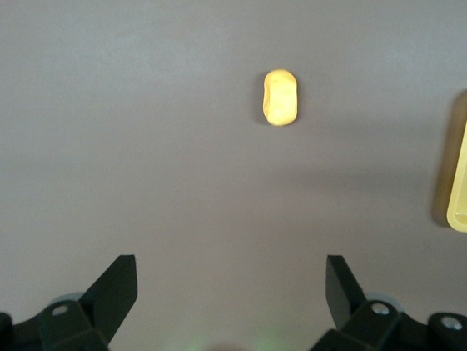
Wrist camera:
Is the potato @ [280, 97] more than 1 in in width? yes
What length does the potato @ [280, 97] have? 3.7 in
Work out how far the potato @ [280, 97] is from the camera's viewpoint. 20.7 in
